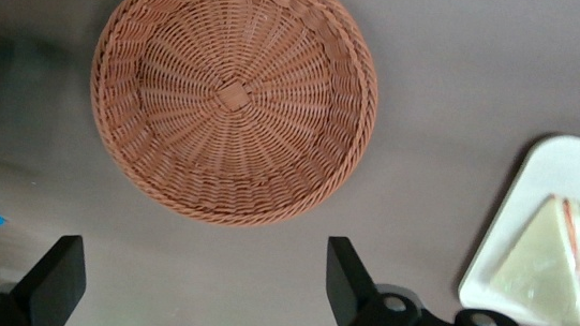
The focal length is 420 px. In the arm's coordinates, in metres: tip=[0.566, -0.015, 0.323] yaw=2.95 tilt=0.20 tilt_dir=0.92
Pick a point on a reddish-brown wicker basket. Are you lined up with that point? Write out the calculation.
Reddish-brown wicker basket: at (234, 91)
Spot straight below the gripper: (252, 61)
Error right in the image ≈ -0.020 m
Error up in the image ≈ -0.034 m
Image right, in the arm's axes = (cos(yaw), sin(yaw)) = (cos(2.95), sin(2.95)) = (-0.982, 0.190)
Image up, in the arm's axes = (-sin(yaw), cos(yaw)) = (-0.190, -0.982)
Move = error right × image right + error up × image up = -0.020 × (-0.982, 0.190) + (-0.034) × (-0.190, -0.982) = (0.026, 0.030) m
Goal = tip + move = (0.566, -0.015) + (0.026, 0.030) = (0.592, 0.015) m
Length of the move = √(0.026² + 0.030²) = 0.040 m
Lined up (within 0.02 m)? 0.040 ≥ 0.02, so no
